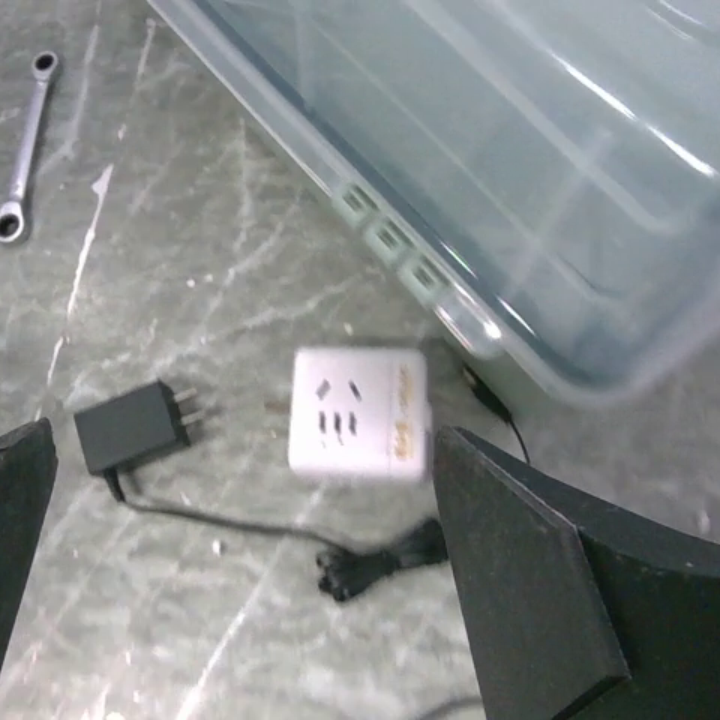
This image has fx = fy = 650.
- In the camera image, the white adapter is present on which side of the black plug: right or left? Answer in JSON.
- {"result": "right"}
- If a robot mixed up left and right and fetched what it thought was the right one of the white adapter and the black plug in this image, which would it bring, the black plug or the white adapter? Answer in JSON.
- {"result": "the black plug"}
